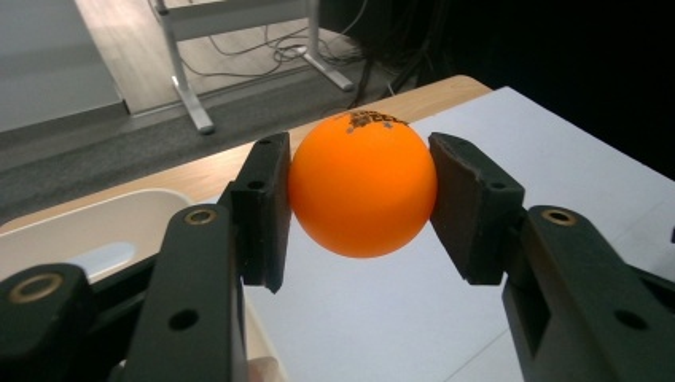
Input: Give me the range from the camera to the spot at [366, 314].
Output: The spot at [366, 314] lies at roughly 33.1 centimeters from the camera.
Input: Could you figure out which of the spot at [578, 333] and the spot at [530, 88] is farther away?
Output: In this photo, of the spot at [578, 333] and the spot at [530, 88], the more distant one is the spot at [530, 88].
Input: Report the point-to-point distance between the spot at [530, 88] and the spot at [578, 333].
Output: The spot at [530, 88] and the spot at [578, 333] are 150.9 centimeters apart.
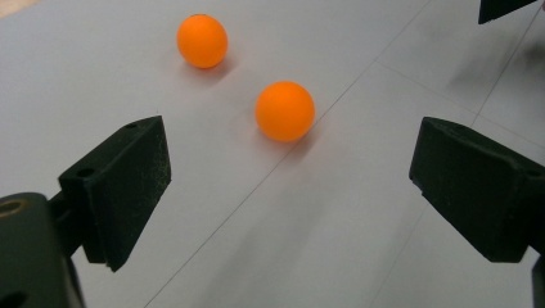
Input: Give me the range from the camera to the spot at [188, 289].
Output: The spot at [188, 289] lies at roughly 15.0 centimeters from the camera.
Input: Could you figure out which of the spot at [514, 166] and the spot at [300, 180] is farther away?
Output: In this photo, of the spot at [514, 166] and the spot at [300, 180], the more distant one is the spot at [300, 180].
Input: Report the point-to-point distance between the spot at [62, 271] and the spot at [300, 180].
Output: The spot at [62, 271] and the spot at [300, 180] are 15.0 centimeters apart.
